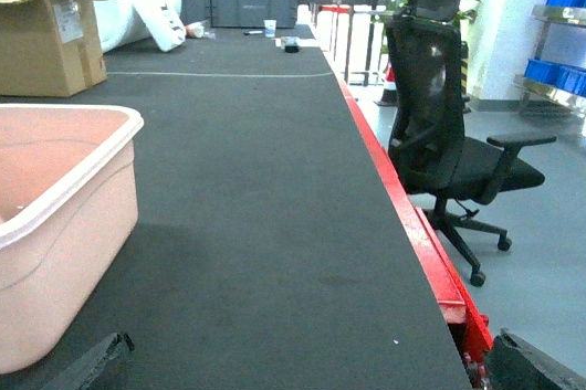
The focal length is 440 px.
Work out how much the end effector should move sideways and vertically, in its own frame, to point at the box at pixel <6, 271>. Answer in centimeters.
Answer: left: 18.9 cm and down: 9.5 cm
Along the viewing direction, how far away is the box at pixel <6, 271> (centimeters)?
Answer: roughly 30.2 cm
